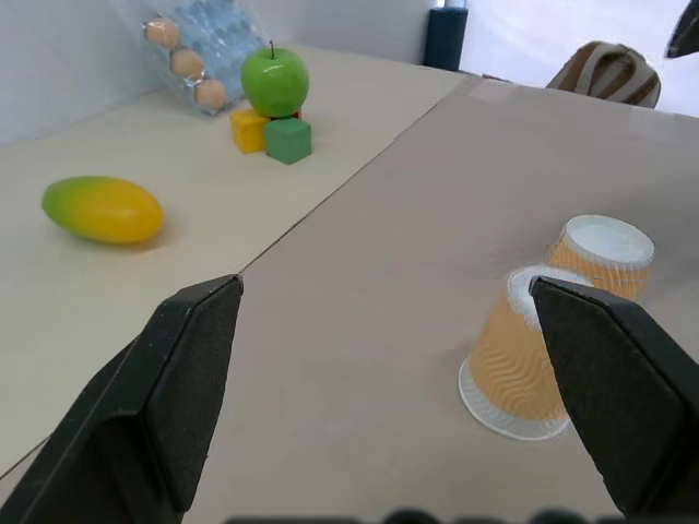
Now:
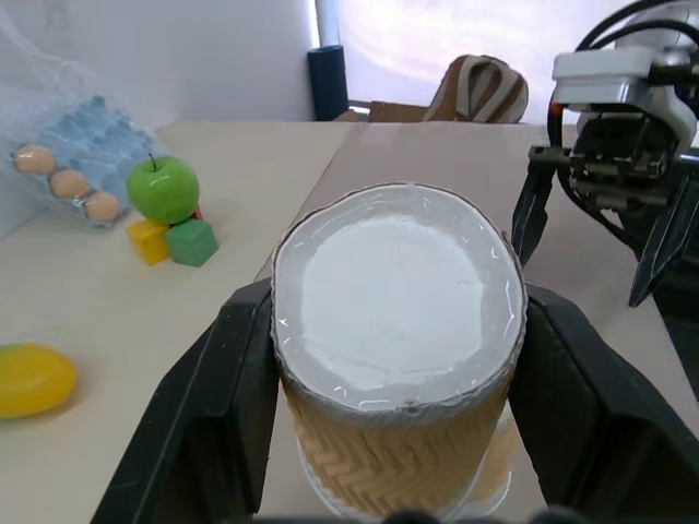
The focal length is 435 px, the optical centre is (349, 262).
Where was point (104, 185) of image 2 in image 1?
[217, 74]
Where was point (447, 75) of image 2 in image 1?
[572, 60]
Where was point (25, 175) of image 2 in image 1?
[152, 45]
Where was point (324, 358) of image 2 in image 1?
moved
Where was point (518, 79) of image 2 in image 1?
[652, 77]
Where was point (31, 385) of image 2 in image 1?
[124, 213]
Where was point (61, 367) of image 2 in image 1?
[152, 206]
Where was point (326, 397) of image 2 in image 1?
moved
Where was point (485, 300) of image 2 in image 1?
moved
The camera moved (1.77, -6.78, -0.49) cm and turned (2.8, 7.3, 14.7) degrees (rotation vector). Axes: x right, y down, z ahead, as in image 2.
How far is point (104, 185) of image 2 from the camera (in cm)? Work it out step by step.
Same point in image 1: (217, 74)
Lens distortion: small
Corrected for the turn = (217, 74) rotated by (-2.8, -7.3, -14.7) degrees = (114, 137)
Disparity in y = 137 - 185 = -48 px
Pixels from centre = 137 - 262 = -125 px
Depth = (focal length · move down - pixels from centre · move ahead) / disparity = (435 · (-6.78) - (-125) · (-0.49)) / (-48) = (-2949.3 - 61.25) / (-48) = -3010.55 / (-48) = 62.7 cm
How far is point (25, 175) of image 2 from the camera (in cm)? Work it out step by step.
Same point in image 1: (152, 45)
Lens distortion: small
Corrected for the turn = (152, 45) rotated by (-2.8, -7.3, -14.7) degrees = (36, 122)
Disparity in y = 122 - 175 = -53 px
Pixels from centre = 122 - 262 = -140 px
Depth = (focal length · move down - pixels from centre · move ahead) / disparity = (435 · (-6.78) - (-140) · (-0.49)) / (-53) = (-2949.3 - 68.6) / (-53) = -3017.9 / (-53) = 56.9 cm
